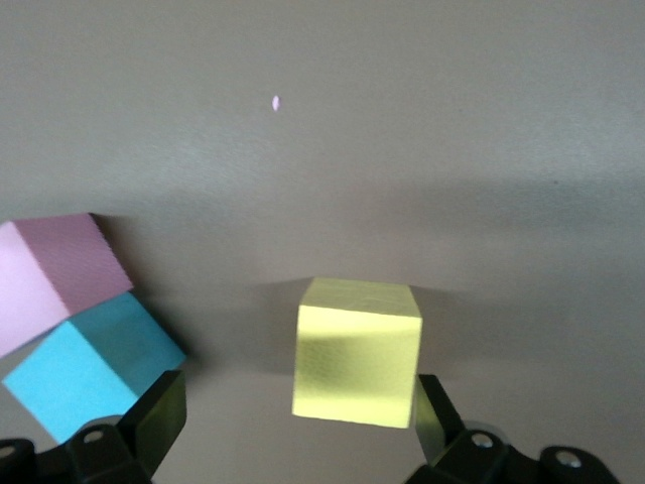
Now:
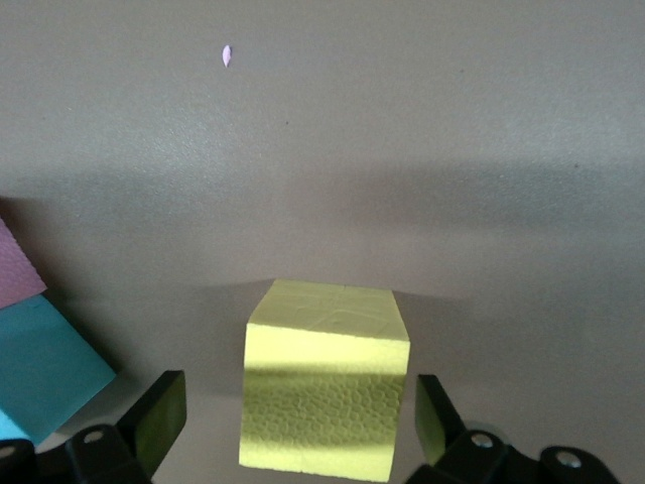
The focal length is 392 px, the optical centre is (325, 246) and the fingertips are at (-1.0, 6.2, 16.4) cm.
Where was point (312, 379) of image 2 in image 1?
[348, 347]
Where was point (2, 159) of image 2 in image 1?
[101, 186]
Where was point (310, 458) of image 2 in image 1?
[347, 409]
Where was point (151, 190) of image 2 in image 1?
[216, 207]
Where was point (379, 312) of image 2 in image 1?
[398, 299]
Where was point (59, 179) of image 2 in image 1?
[145, 201]
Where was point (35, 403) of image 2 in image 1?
[134, 371]
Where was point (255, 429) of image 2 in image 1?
[305, 386]
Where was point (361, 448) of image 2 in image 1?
[386, 401]
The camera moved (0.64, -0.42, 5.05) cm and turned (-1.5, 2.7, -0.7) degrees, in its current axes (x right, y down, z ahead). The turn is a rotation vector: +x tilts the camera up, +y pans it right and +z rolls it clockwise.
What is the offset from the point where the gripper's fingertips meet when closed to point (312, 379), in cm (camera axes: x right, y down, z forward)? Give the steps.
Same point in image 1: (348, 347)
Lens distortion: small
With the camera's turn undone = (348, 347) rotated by (1.5, -2.7, 0.7) degrees = (328, 336)
Shift in y = 336 - 379 = -43 px
Pixels from centre = 336 - 246 = 90 px
Depth = (focal length · move down - pixels from centre · move ahead) / shift = (392 · (-0.42) - 90 · 5.05) / (-43) = (-164.64 - 454.5) / (-43) = -619.14 / (-43) = 14.4 cm
Right of the camera = (x - centre x) · depth / focal length = (312 - 325) · 14.4 / 392 = -0.5 cm
Down from the camera = (y - centre y) · depth / focal length = (379 - 246) · 14.4 / 392 = 4.9 cm
Offset = (right, down, depth) - fingertips = (-0.5, 4.9, 14.4) - (-1.0, 6.2, 16.4) = (0.5, -1.3, -2.0) cm
Would closing now pinch that exact spot? maybe
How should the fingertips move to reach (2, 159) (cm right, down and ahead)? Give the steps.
Same point in image 1: (101, 186)
Lens distortion: small
With the camera's turn undone = (101, 186) rotated by (1.5, -2.7, 0.7) degrees = (76, 171)
Shift in x = 76 - 2 = 74 px
Pixels from centre = 76 - 325 = -249 px
Depth = (focal length · move right - pixels from centre · move ahead) / shift = (392 · 0.64 - (-249) · 5.05) / 74 = (250.88 - (-1257.45)) / 74 = 1508.33 / 74 = 20.4 cm
Right of the camera ≈ -17.0 cm
Down from the camera ≈ -4.6 cm
Offset = (right, down, depth) - fingertips = (-17.0, -4.6, 20.4) - (-1.0, 6.2, 16.4) = (-16.0, -10.8, 4.0) cm
Would closing now pinch that exact spot? no
